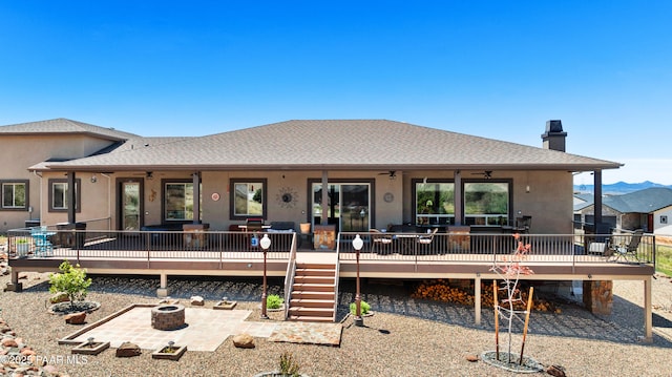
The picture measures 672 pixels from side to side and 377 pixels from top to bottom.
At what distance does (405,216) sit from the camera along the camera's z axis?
14836mm

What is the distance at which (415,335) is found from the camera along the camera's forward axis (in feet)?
28.5

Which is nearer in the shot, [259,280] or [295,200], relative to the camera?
[259,280]

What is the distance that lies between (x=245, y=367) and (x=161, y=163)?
835 centimetres

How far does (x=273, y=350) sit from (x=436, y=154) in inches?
340

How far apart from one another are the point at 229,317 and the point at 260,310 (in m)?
0.86

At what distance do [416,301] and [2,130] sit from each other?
2310 centimetres

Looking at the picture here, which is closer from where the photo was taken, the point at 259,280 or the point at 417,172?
the point at 259,280

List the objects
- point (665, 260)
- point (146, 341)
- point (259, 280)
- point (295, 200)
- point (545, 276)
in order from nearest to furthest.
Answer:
point (146, 341), point (545, 276), point (259, 280), point (295, 200), point (665, 260)

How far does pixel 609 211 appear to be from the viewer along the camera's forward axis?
3941cm

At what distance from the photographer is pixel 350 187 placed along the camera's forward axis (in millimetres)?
14734

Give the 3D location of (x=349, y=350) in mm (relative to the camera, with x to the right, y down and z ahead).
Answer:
(254, 3132, 7461)

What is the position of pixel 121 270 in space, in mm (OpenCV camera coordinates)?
(-6132, 2339, 11000)

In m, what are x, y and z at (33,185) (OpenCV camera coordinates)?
(-15.68, -0.16, 19.94)

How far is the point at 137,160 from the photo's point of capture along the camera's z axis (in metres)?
13.1

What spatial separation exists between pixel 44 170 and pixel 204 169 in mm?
9433

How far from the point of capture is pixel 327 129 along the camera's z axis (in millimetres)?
17250

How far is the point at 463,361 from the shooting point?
24.4 feet

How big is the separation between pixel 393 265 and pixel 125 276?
873cm

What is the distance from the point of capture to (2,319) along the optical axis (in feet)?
28.6

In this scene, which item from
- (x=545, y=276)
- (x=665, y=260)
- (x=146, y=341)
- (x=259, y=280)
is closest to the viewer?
(x=146, y=341)

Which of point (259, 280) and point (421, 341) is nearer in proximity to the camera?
point (421, 341)

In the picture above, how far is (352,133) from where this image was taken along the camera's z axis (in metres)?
16.6
